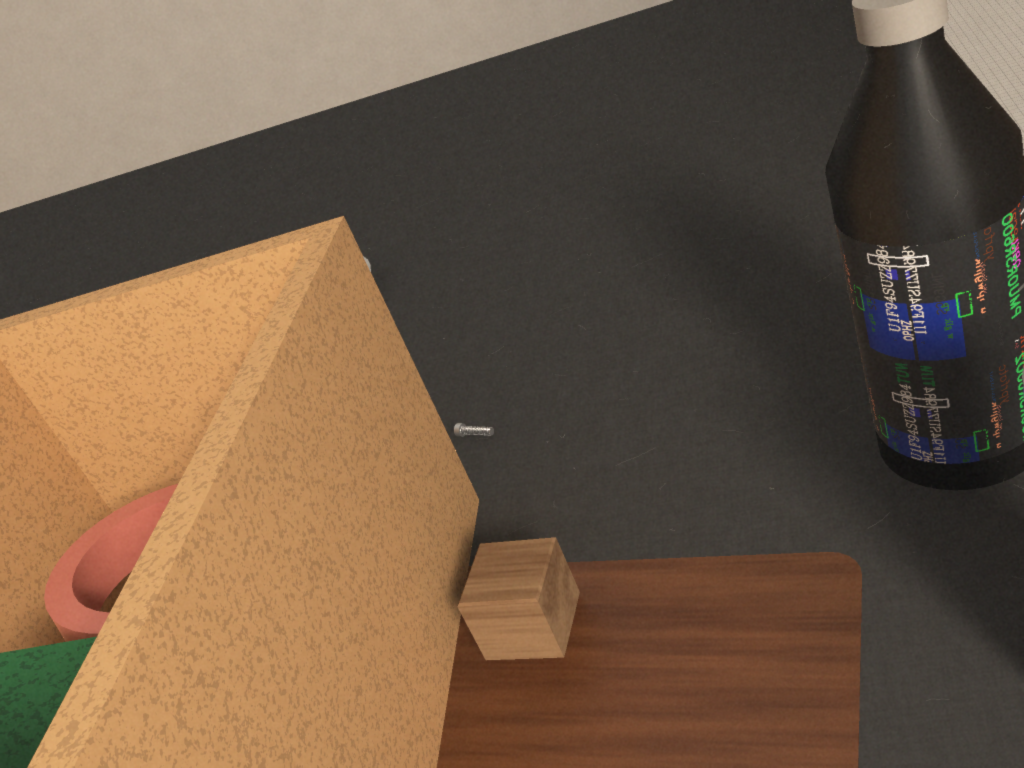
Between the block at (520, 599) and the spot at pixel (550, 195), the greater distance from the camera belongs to the spot at pixel (550, 195).
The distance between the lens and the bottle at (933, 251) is 0.369m.
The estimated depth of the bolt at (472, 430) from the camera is 0.583m.
